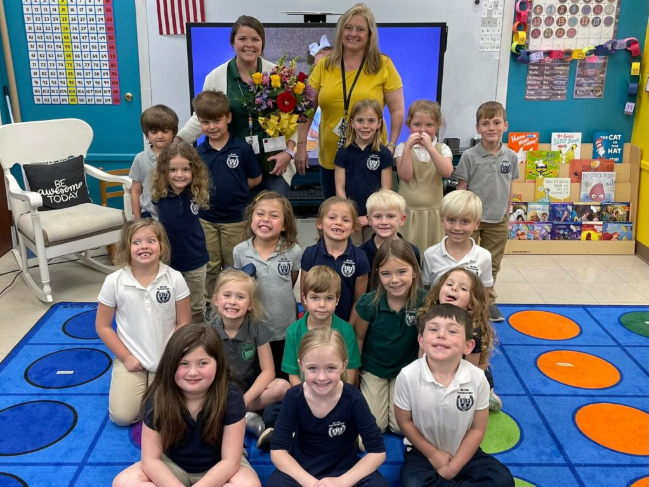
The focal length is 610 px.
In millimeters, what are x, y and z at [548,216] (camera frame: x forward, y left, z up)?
(4806, -1776, 216)

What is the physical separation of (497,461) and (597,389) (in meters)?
1.00

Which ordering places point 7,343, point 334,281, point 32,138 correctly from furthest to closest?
point 32,138, point 7,343, point 334,281

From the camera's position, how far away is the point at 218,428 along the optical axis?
2.02 metres

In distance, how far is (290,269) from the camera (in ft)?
9.30

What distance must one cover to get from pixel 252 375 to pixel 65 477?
0.82 metres

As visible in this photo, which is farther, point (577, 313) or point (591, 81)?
point (591, 81)

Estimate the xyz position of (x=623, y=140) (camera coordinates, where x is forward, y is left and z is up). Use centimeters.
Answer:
(486, -240, 82)

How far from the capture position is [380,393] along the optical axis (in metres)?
2.65

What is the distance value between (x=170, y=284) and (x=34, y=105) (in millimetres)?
3016

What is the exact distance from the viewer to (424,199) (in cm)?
337

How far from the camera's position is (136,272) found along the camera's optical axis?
269 centimetres

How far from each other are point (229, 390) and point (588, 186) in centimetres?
379

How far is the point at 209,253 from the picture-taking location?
11.2ft

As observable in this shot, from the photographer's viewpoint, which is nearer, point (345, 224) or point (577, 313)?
point (345, 224)

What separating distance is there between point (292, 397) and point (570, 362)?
1.79 meters

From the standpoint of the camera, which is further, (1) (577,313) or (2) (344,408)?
(1) (577,313)

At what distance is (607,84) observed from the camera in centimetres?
477

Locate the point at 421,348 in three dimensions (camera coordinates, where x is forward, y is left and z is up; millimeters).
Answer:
(2332, -374, -403)

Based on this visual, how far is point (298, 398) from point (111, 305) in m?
1.07

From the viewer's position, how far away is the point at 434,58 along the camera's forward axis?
4524 mm

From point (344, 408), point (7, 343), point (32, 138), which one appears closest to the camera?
point (344, 408)

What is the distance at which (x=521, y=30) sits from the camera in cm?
462
